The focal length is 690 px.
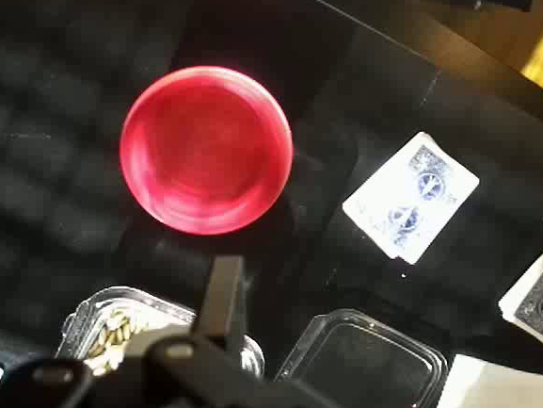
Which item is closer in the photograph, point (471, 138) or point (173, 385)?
point (173, 385)

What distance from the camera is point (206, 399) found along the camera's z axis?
101mm

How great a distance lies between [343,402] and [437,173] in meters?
0.21

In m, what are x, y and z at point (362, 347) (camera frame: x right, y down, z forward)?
(0.078, 0.122, 0.589)

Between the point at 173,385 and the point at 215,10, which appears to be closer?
the point at 173,385

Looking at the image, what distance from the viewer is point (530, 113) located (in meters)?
0.55

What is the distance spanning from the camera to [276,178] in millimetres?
534

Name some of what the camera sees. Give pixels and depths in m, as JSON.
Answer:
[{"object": "container", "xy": [125, 293], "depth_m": 0.527}, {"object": "lid", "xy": [365, 368], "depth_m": 0.594}]

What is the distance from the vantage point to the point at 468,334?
593 millimetres

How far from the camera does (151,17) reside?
0.52 m

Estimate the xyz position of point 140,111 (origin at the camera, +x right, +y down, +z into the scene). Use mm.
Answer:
(-95, -67, 506)

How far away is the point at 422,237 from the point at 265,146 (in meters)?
0.15

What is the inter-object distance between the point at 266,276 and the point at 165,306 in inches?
3.47

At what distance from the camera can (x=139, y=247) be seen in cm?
55.8

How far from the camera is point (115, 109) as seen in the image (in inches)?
20.95

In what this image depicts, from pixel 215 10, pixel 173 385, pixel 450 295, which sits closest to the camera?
pixel 173 385

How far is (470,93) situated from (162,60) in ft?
0.80

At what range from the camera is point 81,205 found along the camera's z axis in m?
0.55
